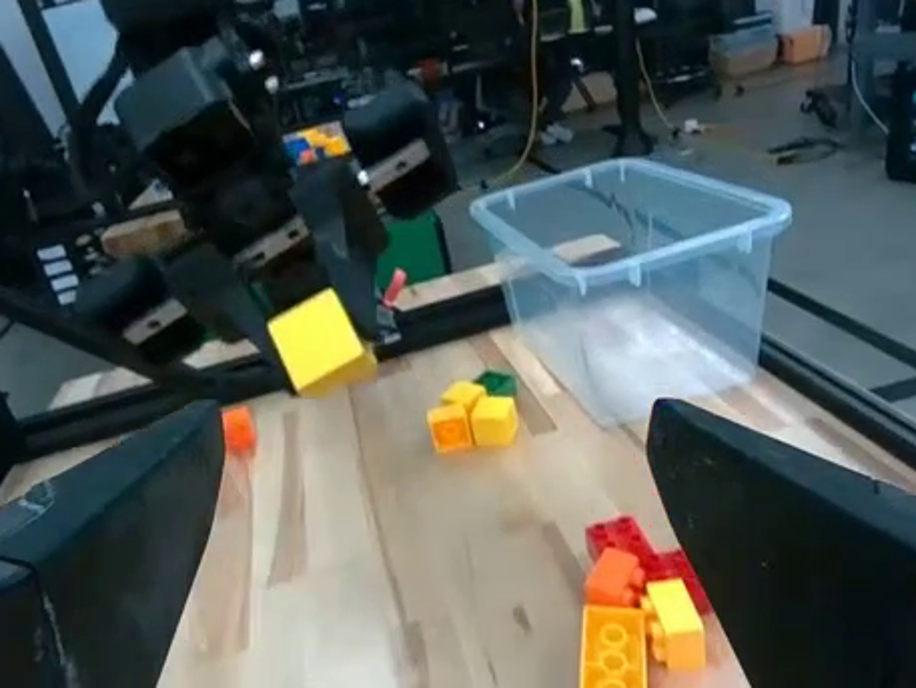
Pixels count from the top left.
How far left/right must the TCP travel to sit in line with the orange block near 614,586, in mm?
Something like 113 millimetres to the right.
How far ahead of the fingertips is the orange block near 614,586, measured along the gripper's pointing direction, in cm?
Looks like 19.0 centimetres.
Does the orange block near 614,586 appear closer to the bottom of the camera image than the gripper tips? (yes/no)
Yes.
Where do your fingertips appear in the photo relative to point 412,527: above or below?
In the photo, the fingertips are above point 412,527.
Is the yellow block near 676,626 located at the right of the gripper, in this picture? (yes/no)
yes
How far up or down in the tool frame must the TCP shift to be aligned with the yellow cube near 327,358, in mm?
The TCP, moving up or down in gripper coordinates to center on the yellow cube near 327,358, needs to go 43 millimetres down.
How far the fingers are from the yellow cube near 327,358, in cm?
Estimated at 14.2 centimetres.
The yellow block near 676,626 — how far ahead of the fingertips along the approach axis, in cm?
About 15.8 centimetres along the axis.
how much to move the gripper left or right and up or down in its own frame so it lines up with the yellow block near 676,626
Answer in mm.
Move the gripper 135 millimetres to the right and 204 millimetres down.
